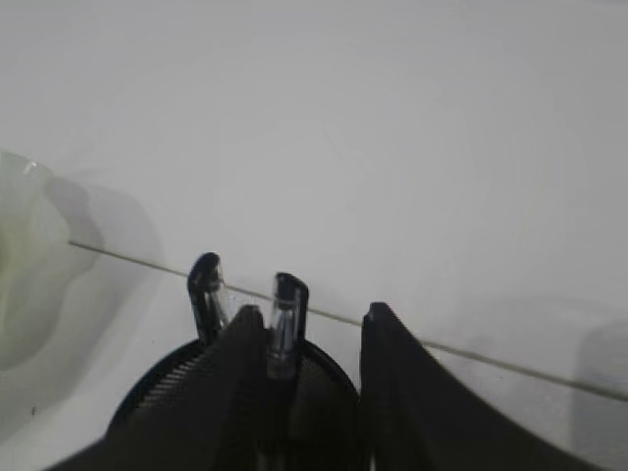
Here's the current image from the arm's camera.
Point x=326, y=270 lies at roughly 323 millimetres from the camera.
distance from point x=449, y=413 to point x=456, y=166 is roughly 343 millimetres
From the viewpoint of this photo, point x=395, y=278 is 317 millimetres away.
